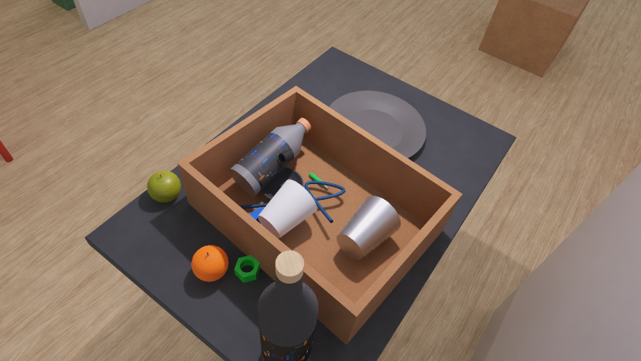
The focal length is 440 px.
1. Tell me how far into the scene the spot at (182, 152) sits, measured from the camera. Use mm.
The spot at (182, 152) appears at a camera distance of 1872 millimeters.
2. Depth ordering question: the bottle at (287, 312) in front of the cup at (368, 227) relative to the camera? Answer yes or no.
yes
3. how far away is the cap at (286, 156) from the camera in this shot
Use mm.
The range from the camera to the cap at (286, 156) is 818 millimeters.
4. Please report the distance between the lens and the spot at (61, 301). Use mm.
From the viewpoint of this photo, the spot at (61, 301) is 1436 millimeters away.
